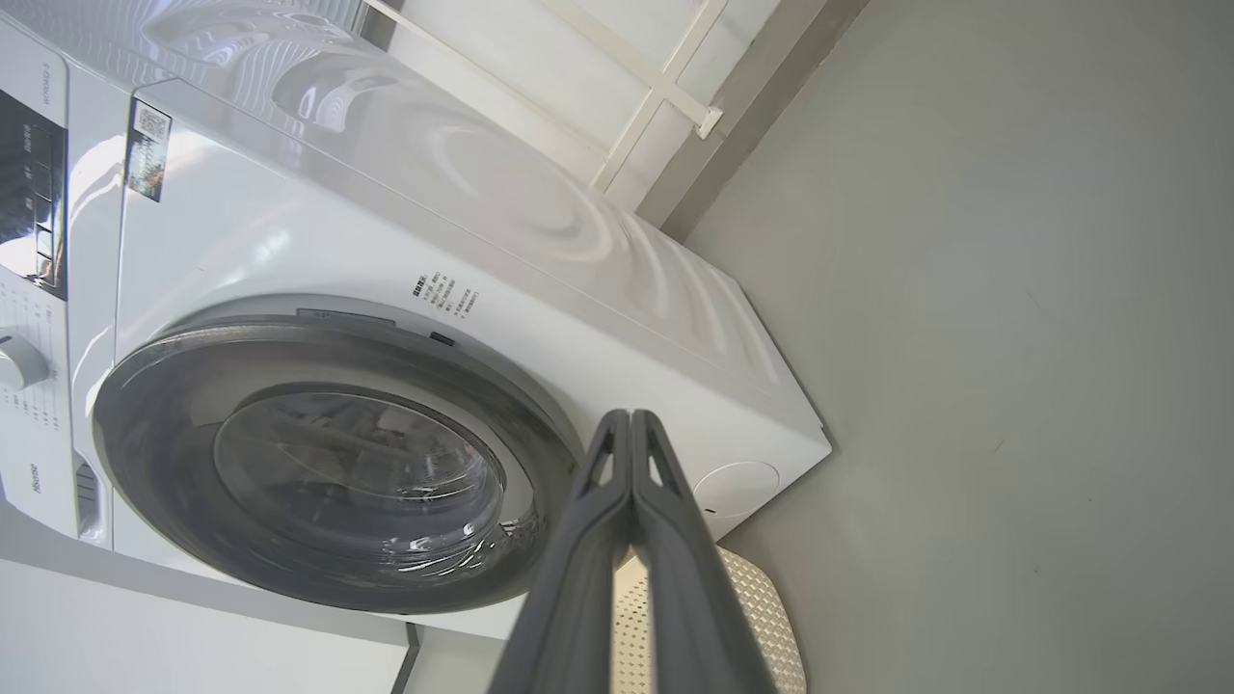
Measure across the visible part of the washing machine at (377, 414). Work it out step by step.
Physical span ≈ 63.7 cm
Edges: (340, 605), (441, 90)
Span in pixels = sqrt((441 - 340)^2 + (605 - 90)^2) = 525 px
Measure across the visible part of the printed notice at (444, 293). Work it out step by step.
Physical span ≈ 4.5 cm
Edges: (418, 280), (472, 307)
Span in pixels = sqrt((472 - 418)^2 + (307 - 280)^2) = 60 px
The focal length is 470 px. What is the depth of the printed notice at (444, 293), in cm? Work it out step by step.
Distance from the camera = focal length * physical span / span in pixels = 470 * 4.5 / 60 = 35.2 cm
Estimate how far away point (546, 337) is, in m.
0.394
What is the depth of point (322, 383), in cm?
37.7
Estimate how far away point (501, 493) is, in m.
0.500
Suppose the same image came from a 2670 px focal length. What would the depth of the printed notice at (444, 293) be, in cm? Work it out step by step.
Distance from the camera = focal length * physical span / span in pixels = 2670 * 4.5 / 60 = 200.2 cm
